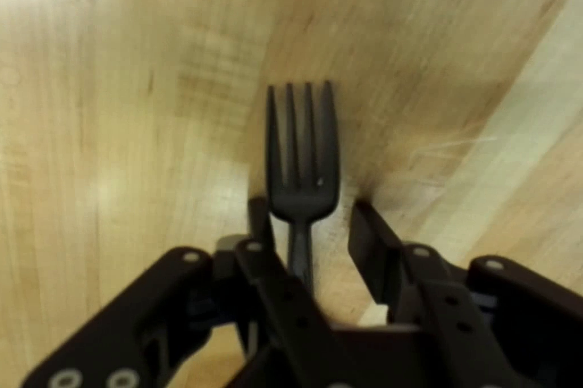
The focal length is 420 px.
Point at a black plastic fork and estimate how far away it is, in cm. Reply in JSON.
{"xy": [304, 198], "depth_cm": 14.6}
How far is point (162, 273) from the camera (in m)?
0.110
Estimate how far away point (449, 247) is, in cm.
17.7
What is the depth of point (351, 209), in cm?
16.5
